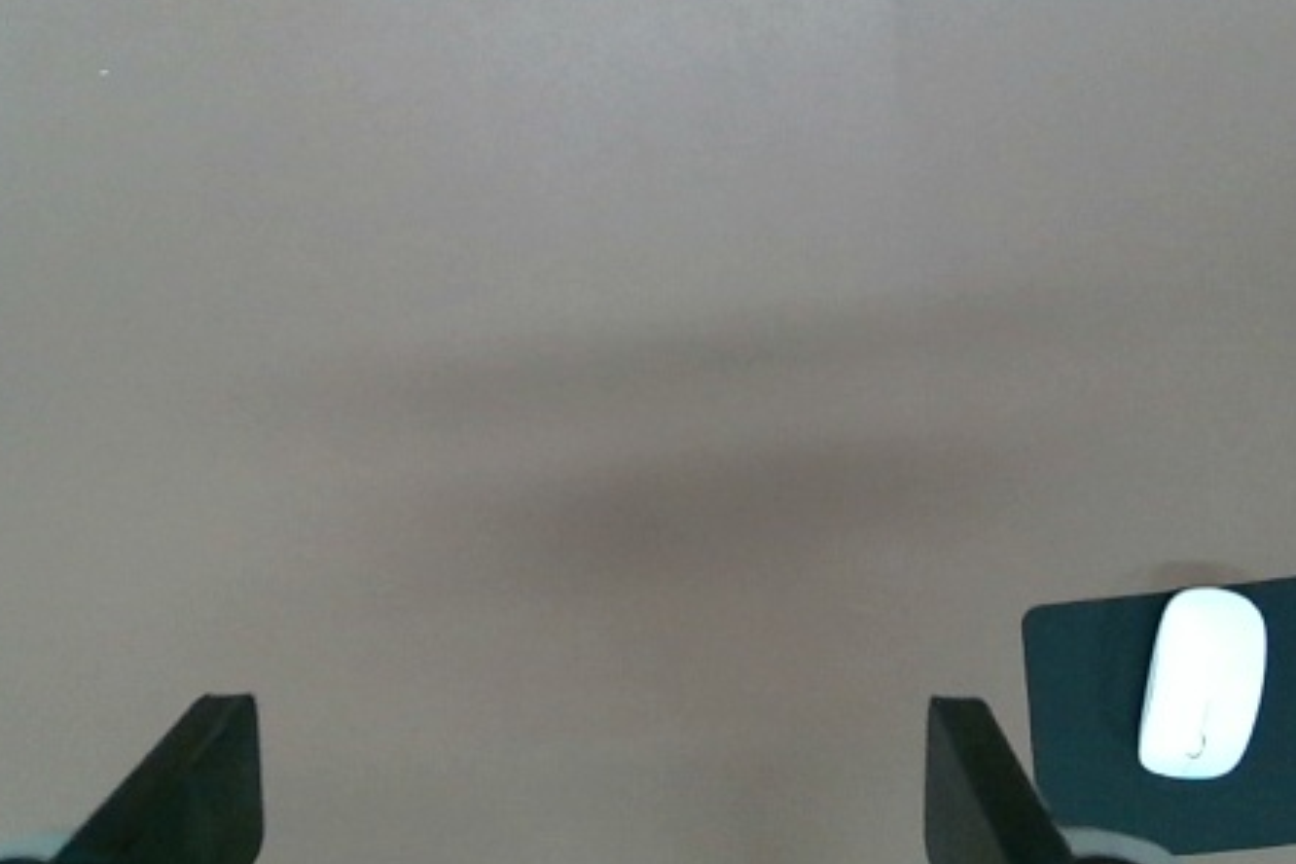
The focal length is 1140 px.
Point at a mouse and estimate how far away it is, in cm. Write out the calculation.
Pixel: (1204, 690)
Edge pixels: (1148, 675), (1263, 694)
Span in the image = √((1263 − 1148)² + (694 − 675)²) = 117 px
Real span ≈ 6.3 cm
Distance from the camera = focal length × real span / span in the image = 1140 × 6.3 / 117 = 61.4 cm
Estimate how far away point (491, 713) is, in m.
0.653
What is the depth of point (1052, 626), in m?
0.633
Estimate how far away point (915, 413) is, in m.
0.612
